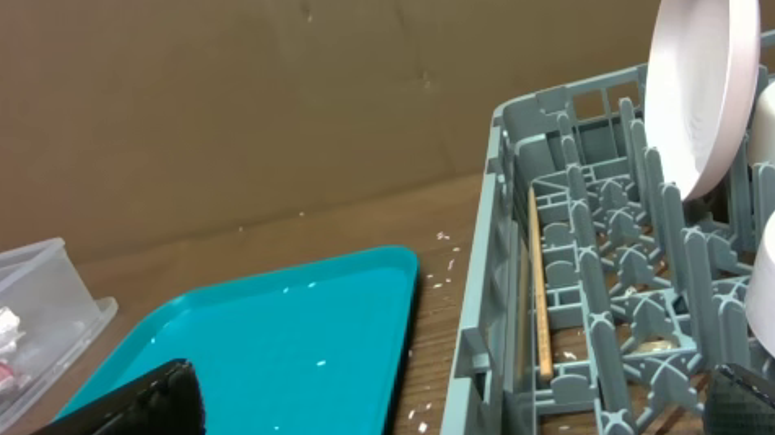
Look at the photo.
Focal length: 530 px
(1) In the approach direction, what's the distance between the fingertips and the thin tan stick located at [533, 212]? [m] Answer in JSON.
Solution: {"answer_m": 0.351}
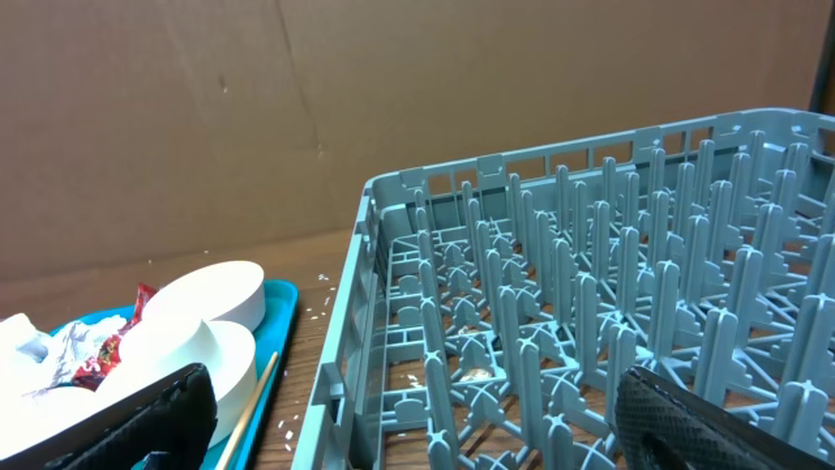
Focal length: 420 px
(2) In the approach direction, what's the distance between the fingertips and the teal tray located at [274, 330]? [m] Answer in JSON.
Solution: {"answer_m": 0.273}
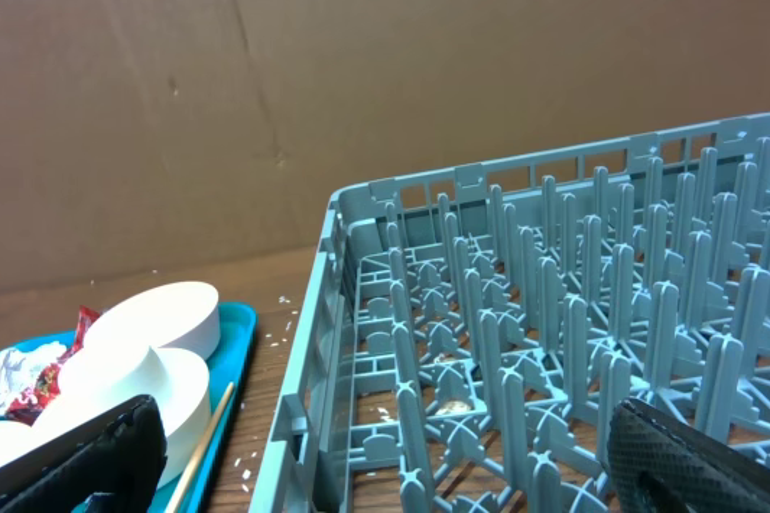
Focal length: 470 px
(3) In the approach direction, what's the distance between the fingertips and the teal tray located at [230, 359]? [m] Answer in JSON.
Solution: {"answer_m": 0.273}
